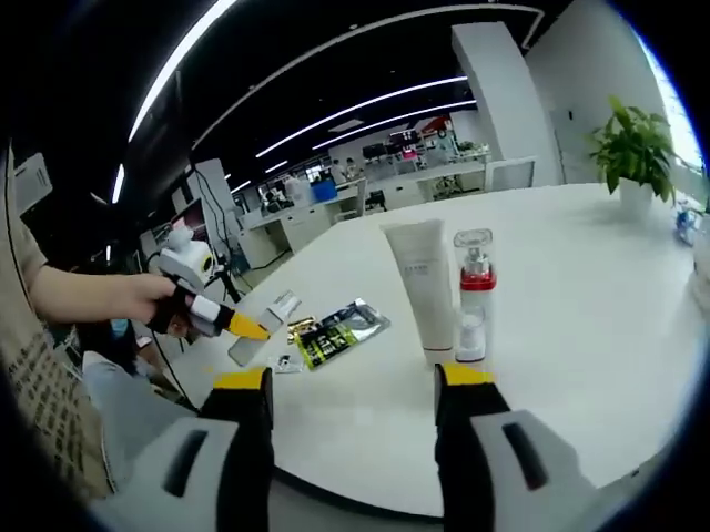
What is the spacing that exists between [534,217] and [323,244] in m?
0.845

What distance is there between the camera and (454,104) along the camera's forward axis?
422.2 centimetres

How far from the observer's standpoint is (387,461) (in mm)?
173

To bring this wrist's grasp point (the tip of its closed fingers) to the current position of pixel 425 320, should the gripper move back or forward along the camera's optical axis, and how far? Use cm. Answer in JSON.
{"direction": "forward", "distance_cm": 11.8}

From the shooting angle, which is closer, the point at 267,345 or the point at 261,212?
the point at 267,345

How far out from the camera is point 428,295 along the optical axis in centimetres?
23.1

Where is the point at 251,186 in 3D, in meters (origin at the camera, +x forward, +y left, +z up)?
(5.259, 2.569, 1.974)

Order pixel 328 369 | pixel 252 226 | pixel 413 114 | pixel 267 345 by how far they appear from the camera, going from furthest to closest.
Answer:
1. pixel 413 114
2. pixel 252 226
3. pixel 267 345
4. pixel 328 369

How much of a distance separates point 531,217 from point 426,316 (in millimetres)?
611

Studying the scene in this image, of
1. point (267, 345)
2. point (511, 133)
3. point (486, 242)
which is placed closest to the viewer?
point (486, 242)

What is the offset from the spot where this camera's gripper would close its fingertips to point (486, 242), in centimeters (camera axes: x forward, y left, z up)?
(5.7, -10.8, 7.6)

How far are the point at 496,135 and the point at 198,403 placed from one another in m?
2.943

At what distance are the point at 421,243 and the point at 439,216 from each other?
719 millimetres

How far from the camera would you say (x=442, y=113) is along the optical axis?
14.707 feet

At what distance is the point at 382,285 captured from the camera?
1.719ft

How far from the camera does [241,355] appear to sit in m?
0.246

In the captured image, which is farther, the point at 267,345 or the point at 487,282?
the point at 267,345

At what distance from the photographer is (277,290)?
0.701 m

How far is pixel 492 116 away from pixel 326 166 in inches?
170.57

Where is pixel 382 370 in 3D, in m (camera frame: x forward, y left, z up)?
(0.300, -0.040, -0.148)

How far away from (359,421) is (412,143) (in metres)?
5.257

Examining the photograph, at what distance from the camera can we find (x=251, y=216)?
3.736 meters

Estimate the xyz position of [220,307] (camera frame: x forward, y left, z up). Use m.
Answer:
(0.239, 0.156, -0.050)

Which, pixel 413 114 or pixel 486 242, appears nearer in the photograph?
pixel 486 242

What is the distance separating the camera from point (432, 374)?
0.264m

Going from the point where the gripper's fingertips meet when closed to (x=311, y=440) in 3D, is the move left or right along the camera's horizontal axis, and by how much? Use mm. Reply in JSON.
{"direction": "left", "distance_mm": 62}

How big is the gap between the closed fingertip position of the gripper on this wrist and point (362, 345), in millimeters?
248
